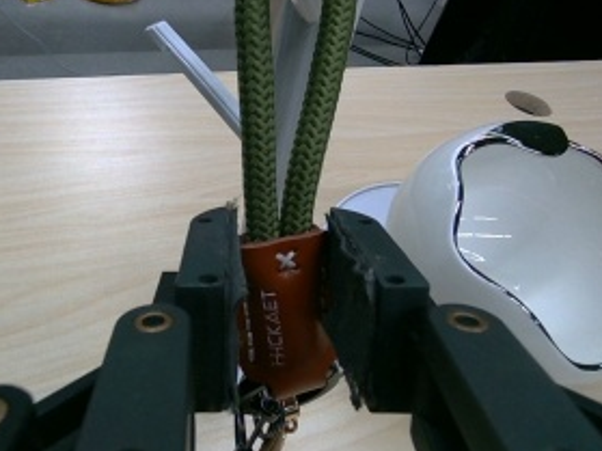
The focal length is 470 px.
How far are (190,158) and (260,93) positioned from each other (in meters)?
0.273

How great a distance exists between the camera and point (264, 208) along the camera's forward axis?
0.312 feet

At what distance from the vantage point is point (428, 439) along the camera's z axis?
2.88 inches

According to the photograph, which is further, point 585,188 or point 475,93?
point 475,93

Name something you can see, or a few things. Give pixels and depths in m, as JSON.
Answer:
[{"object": "keychain", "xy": [281, 316], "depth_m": 0.095}]

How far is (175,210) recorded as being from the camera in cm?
31.2

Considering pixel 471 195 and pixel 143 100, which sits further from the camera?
pixel 143 100

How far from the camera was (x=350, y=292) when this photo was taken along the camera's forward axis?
8.5cm

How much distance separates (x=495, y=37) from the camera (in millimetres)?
1422

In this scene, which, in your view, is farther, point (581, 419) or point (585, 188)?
point (585, 188)

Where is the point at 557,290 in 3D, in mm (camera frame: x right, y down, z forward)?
(149, 38, 295)

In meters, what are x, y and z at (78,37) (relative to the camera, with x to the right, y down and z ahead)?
(-0.812, -0.687, 1.595)

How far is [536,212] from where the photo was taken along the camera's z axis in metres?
0.298

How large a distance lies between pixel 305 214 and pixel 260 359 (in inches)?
1.22

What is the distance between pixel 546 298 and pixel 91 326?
0.860 ft

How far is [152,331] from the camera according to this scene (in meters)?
0.065

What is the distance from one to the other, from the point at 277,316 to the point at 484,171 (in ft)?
0.722

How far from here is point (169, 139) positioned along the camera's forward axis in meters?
0.362
